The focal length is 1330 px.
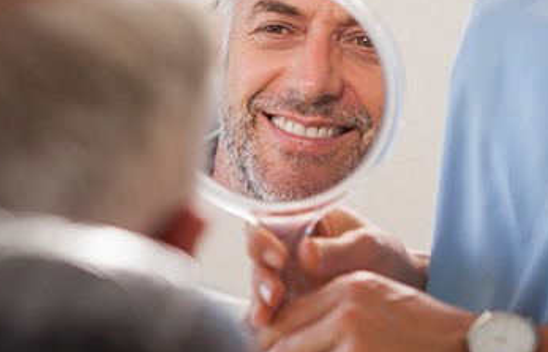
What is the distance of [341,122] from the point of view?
1.20 meters

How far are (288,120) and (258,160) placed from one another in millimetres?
46

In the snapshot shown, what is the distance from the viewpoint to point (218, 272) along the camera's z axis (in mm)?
2714

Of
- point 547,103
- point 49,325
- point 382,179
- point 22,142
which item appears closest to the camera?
point 49,325

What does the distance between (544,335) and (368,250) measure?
9.4 inches

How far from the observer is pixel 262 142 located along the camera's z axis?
1211 millimetres

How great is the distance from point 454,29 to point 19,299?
2.32 m

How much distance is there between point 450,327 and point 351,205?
1.59 m

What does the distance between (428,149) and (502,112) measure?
1.51 m

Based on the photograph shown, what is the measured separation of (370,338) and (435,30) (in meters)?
1.74

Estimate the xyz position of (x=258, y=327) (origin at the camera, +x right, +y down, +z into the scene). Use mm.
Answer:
(-13, 129, 1129)

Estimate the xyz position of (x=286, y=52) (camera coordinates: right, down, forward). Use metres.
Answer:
(0.01, -0.11, 1.23)

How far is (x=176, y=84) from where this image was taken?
595 millimetres

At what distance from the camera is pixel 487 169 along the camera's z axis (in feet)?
3.93

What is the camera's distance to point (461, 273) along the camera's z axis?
4.04 ft

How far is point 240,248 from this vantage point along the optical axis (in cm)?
270

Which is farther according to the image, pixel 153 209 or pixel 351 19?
pixel 351 19

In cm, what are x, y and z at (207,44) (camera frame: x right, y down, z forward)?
(-3, -6, 62)

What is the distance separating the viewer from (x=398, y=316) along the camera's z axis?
1.04 metres

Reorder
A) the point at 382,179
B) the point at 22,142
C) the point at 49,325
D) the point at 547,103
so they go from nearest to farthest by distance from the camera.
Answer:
1. the point at 49,325
2. the point at 22,142
3. the point at 547,103
4. the point at 382,179

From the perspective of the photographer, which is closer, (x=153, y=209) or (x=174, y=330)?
(x=174, y=330)

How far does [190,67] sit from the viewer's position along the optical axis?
603 millimetres

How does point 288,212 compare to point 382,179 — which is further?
point 382,179
